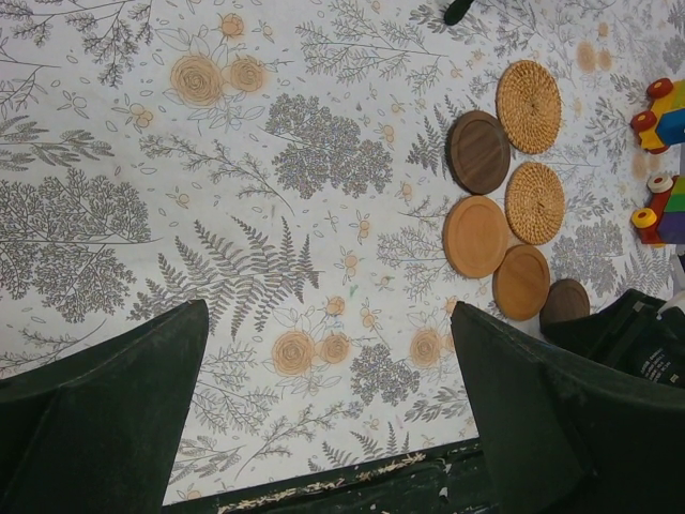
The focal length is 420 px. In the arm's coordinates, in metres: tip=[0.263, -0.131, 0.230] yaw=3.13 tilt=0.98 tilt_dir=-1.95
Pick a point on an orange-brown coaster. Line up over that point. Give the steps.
Orange-brown coaster: at (521, 277)
Where the gripper would land: (207, 285)
Error right in the picture ~ 0.356 m
Error up in the picture ~ 0.002 m
Picture right, in the arm's axes = (cos(yaw), sin(yaw)) = (cos(3.13), sin(3.13)) = (-1.000, 0.012)
Picture up, in the arm's axes = (-sin(yaw), cos(yaw)) = (-0.012, -1.000)
Move = error right * picture right + error up * picture up = 0.356 * (-1.000, 0.012) + 0.002 * (-0.012, -1.000) = (-0.356, 0.002) m
Goal = tip + move = (0.263, -0.131) + (-0.356, 0.002) = (-0.093, -0.129) m
Distance to move = sqrt((-0.356)**2 + 0.002**2) = 0.356 m
Lined up before the move (within 0.02 m)? 0.356 >= 0.02, so no
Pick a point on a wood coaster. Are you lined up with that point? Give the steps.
Wood coaster: at (476, 230)
Where the gripper would land: (207, 285)
Error right in the picture ~ 0.282 m
Error up in the picture ~ 0.054 m
Picture right, in the arm's axes = (cos(yaw), sin(yaw)) = (cos(3.13), sin(3.13)) = (-1.000, 0.012)
Picture up, in the arm's axes = (-sin(yaw), cos(yaw)) = (-0.012, -1.000)
Move = error right * picture right + error up * picture up = 0.282 * (-1.000, 0.012) + 0.054 * (-0.012, -1.000) = (-0.283, -0.051) m
Goal = tip + move = (0.263, -0.131) + (-0.283, -0.051) = (-0.020, -0.182) m
Distance to move = sqrt((-0.283)**2 + (-0.051)**2) = 0.288 m
Lined up (within 0.02 m)? 0.288 >= 0.02, so no
